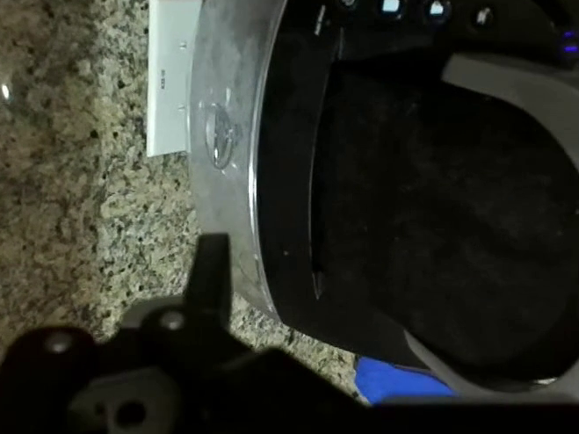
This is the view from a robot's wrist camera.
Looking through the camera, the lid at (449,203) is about 25.6 cm away.
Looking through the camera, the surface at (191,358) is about 10.4 cm away.
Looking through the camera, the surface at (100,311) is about 49.2 cm away.
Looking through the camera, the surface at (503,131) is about 23.6 cm away.
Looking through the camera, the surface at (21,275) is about 43.1 cm away.
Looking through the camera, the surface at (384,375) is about 72.3 cm away.
